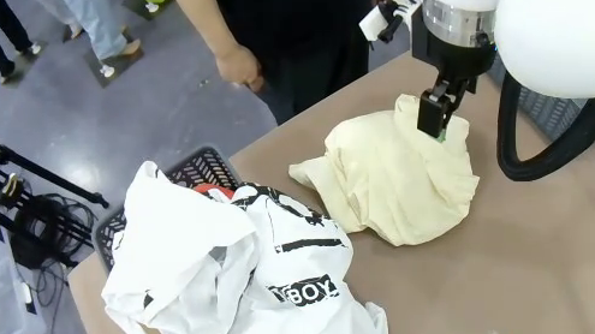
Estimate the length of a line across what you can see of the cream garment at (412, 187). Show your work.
Actual span ≈ 21.1 cm
Edges: (353, 119), (448, 229)
Apparent span = √((448 − 353)² + (229 − 119)²) = 145 px
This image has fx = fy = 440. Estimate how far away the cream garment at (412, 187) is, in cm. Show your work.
Depth = focal length × actual span ÷ apparent span = 440 × 21.1 ÷ 145 = 64.0 cm
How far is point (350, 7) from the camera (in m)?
0.812
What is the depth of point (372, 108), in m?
0.706
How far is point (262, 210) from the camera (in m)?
0.441
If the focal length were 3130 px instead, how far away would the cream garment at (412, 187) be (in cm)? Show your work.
Depth = focal length × actual span ÷ apparent span = 3130 × 21.1 ÷ 145 = 455.5 cm
